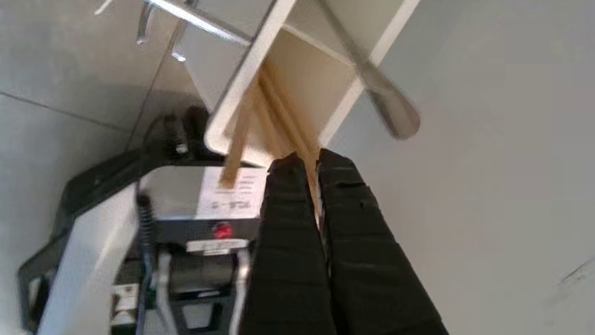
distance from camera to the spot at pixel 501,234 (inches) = 8.6
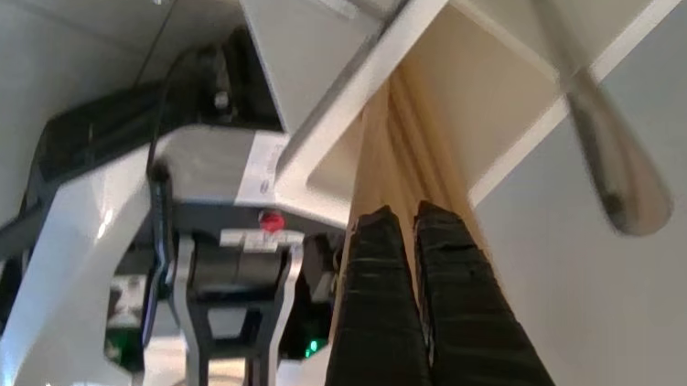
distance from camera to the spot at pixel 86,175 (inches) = 22.9
